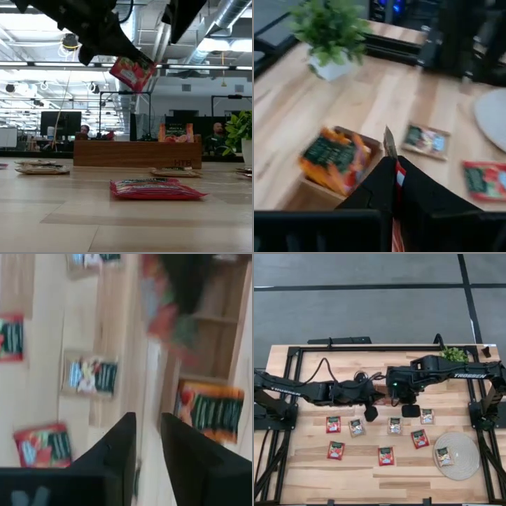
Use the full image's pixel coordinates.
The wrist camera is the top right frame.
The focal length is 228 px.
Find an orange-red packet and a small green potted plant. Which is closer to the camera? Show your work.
Orange-red packet: at (332, 155), depth ≈ 27.3 cm
Small green potted plant: at (329, 31), depth ≈ 40.3 cm
Depths: 27.3 < 40.3
Closer to the camera: orange-red packet
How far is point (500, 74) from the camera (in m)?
0.49
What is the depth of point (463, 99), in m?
0.46
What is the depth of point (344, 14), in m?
0.39
